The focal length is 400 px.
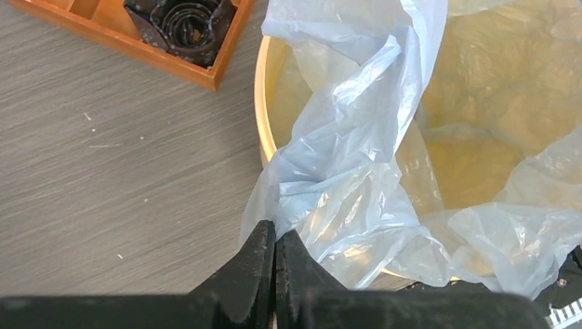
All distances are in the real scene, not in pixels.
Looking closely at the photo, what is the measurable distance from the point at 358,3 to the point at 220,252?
1.211ft

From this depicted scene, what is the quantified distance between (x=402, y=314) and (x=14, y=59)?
561mm

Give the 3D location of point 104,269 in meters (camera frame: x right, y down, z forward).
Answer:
(-0.212, 0.119, 0.445)

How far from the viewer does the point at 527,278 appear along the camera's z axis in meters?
0.208

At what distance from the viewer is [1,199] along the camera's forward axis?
0.441m

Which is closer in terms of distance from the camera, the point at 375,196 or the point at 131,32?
the point at 375,196

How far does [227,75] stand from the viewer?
1.617ft

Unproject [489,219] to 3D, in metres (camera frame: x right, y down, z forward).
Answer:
(0.113, 0.032, 0.229)

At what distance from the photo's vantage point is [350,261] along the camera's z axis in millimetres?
168

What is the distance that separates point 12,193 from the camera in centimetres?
44.3

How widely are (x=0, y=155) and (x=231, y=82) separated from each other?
27.8 centimetres

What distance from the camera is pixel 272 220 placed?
134 mm

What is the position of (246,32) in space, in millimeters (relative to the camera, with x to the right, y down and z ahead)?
(-55, -163, 503)

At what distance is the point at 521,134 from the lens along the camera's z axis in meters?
0.328

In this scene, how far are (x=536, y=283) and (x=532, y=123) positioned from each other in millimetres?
153

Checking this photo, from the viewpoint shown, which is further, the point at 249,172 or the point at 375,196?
the point at 249,172

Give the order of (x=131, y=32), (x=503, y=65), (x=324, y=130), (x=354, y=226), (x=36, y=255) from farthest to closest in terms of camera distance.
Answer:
(x=131, y=32) → (x=36, y=255) → (x=503, y=65) → (x=354, y=226) → (x=324, y=130)

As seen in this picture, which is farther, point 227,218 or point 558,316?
point 558,316

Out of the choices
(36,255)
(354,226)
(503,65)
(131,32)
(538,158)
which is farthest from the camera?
(131,32)

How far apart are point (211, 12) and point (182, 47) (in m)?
0.065

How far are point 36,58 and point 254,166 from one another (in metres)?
0.286

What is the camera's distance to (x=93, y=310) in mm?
33

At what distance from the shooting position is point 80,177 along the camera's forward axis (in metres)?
0.455
